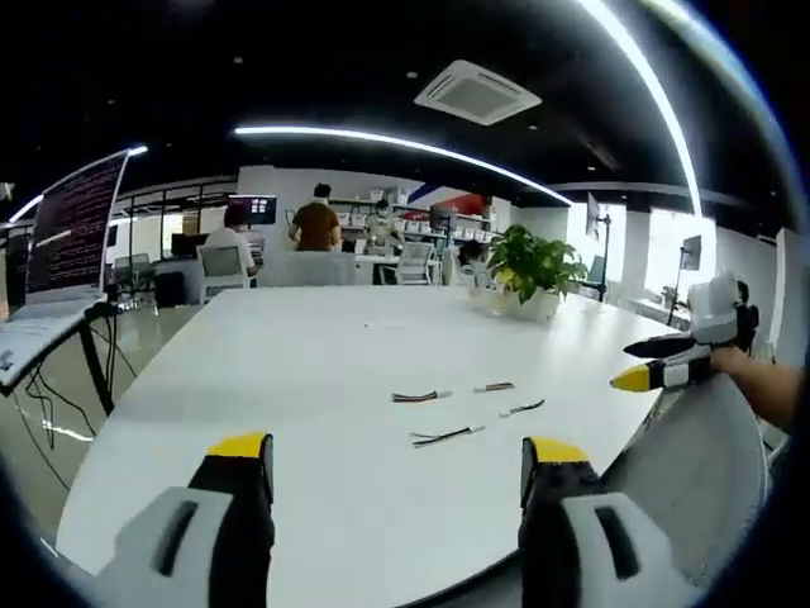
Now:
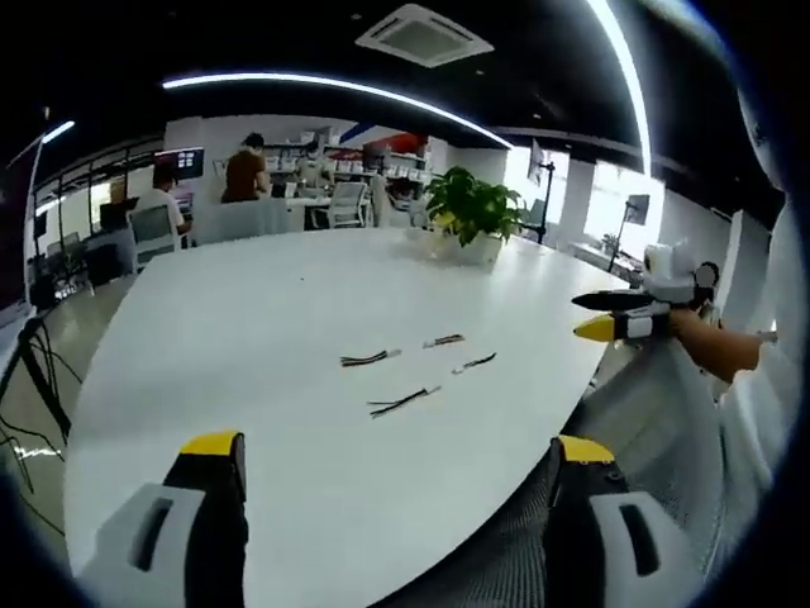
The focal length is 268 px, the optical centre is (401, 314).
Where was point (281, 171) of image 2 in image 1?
[352, 227]
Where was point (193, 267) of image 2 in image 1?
[259, 304]
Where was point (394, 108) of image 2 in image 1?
[455, 167]
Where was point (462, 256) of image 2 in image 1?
[521, 313]
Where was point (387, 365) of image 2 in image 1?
[436, 404]
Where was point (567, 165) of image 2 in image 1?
[624, 217]
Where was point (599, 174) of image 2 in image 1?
[654, 222]
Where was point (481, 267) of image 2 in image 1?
[539, 324]
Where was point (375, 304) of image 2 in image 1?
[431, 352]
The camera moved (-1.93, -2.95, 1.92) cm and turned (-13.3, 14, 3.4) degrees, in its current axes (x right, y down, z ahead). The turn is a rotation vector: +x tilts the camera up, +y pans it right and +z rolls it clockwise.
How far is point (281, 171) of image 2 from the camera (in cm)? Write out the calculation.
Same point in image 1: (352, 227)
Lens distortion: too large to triangulate
Estimated depth ≈ 441.8 cm
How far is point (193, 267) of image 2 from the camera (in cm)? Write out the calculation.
Same point in image 1: (259, 304)
Lens distortion: too large to triangulate
Estimated depth ≈ 63.2 cm
